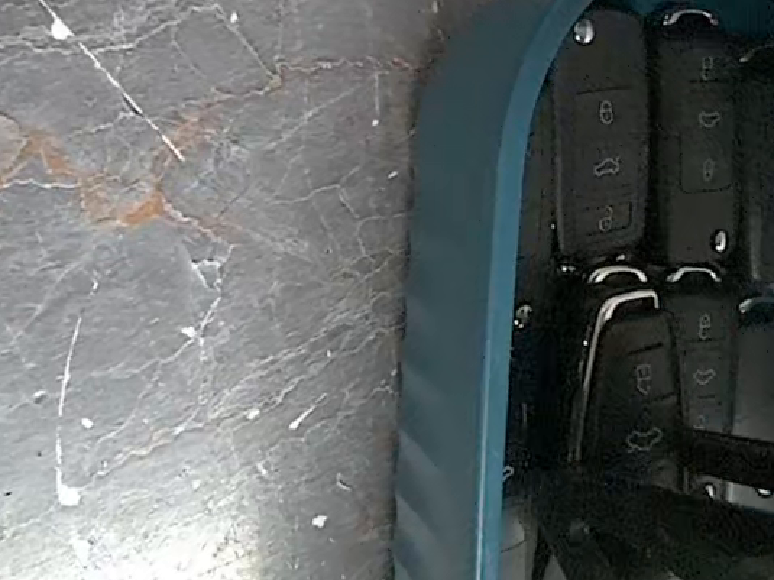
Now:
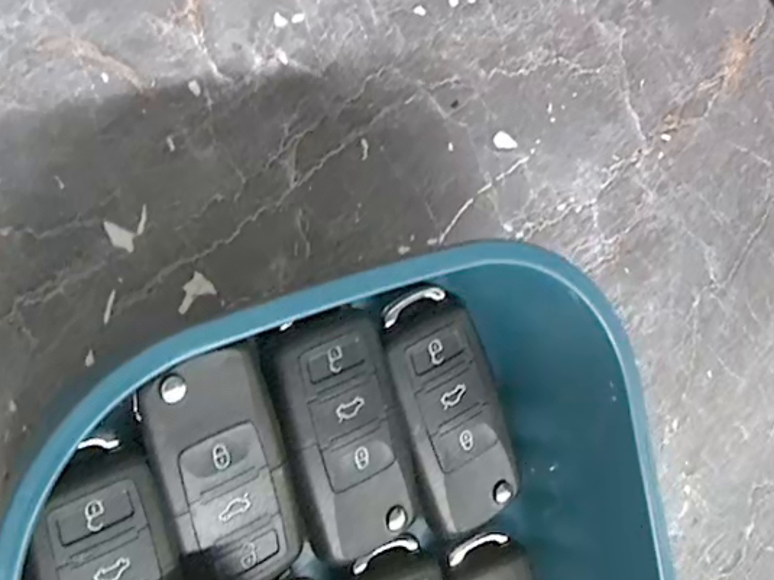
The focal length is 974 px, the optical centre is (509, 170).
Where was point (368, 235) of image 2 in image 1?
out of view
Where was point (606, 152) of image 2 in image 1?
out of view
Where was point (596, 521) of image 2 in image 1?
out of view
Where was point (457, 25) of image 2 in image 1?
out of view
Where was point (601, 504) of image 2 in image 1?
out of view
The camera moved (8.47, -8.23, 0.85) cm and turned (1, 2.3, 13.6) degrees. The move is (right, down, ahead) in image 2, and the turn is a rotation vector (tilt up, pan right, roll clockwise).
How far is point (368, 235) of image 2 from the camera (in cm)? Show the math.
In image 1: out of view, so can't triangulate
Estimated depth ≈ 29.7 cm
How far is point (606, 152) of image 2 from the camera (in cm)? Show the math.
In image 1: out of view, so can't triangulate
Estimated depth ≈ 35.3 cm
